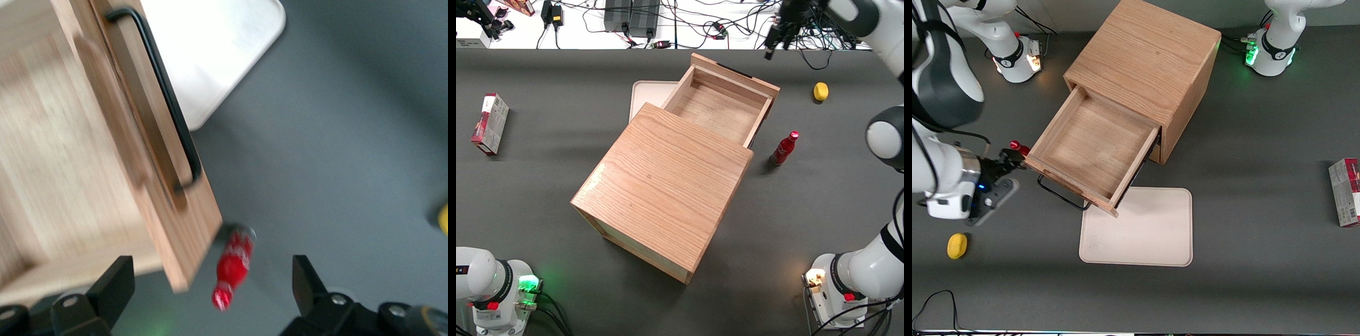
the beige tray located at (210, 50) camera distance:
47.0 centimeters
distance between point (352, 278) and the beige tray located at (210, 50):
50.6 centimeters
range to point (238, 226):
54.6 centimeters
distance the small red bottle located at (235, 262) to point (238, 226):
11.8 centimeters
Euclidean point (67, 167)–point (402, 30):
51.1 centimeters
